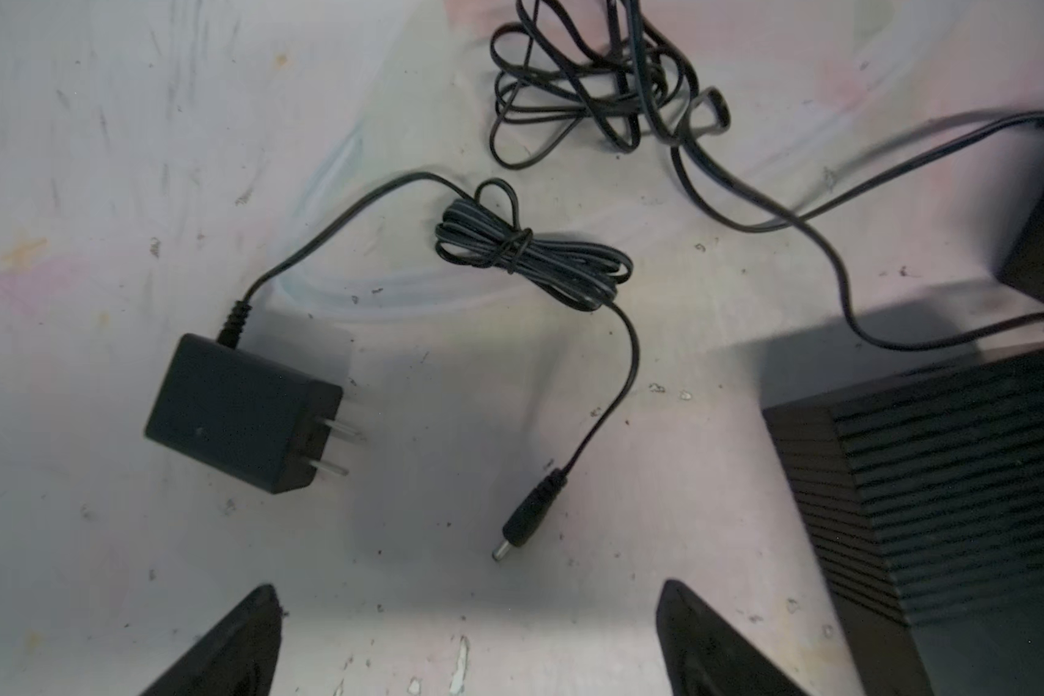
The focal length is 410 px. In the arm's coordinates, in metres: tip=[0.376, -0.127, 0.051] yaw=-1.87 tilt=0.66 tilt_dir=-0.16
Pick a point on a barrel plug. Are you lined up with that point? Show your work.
Barrel plug: pixel (526, 522)
Where the gripper would land if lowered straight down: (476, 553)
Error right in the image ≈ 0.017 m
Error up in the image ≈ 0.010 m
Image right, in the arm's axes = (cos(yaw), sin(yaw)) = (cos(-1.87), sin(-1.87)) = (-0.295, -0.956)
Image up, in the arm's axes = (-sin(yaw), cos(yaw)) = (0.956, -0.295)
Move = error right · image right + error up · image up = 0.017 · (-0.295, -0.956) + 0.010 · (0.956, -0.295) = (0.005, -0.019) m
Goal = tip + move = (0.376, -0.127) + (0.005, -0.019) = (0.381, -0.146) m
Length of the move = √(0.005² + (-0.019)²) = 0.01965 m
Lined up (within 0.02 m)? 0.01965 < 0.02, so yes
